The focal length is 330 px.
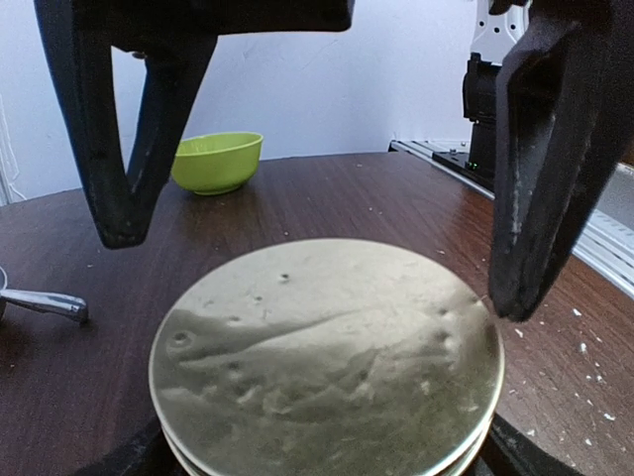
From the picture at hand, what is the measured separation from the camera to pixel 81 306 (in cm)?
15.5

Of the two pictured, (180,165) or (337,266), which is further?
(180,165)

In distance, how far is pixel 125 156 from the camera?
0.444 m

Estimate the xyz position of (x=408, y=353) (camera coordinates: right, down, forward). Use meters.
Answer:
(0.017, 0.022, 0.065)

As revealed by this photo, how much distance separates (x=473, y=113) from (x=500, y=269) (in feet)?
1.149

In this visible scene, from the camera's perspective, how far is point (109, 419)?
0.107m

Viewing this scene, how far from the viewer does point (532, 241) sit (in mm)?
56

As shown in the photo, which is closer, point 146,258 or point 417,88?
point 146,258

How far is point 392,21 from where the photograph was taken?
1.487 feet

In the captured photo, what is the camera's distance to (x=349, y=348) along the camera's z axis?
0.067 meters

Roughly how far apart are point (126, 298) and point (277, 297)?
14.9 cm

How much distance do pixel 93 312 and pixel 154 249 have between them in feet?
0.256

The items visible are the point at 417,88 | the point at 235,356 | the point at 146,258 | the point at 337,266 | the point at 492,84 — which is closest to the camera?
the point at 235,356

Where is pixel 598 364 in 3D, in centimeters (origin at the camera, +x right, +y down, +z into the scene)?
(14.6, 6.2, 12.8)

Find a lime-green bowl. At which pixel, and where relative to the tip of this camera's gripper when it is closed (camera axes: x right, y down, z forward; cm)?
(217,160), offset (-10.6, -13.9, 21.3)

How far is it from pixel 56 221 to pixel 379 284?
37.7cm

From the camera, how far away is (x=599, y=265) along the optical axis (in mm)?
210

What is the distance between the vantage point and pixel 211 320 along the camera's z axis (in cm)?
7.4
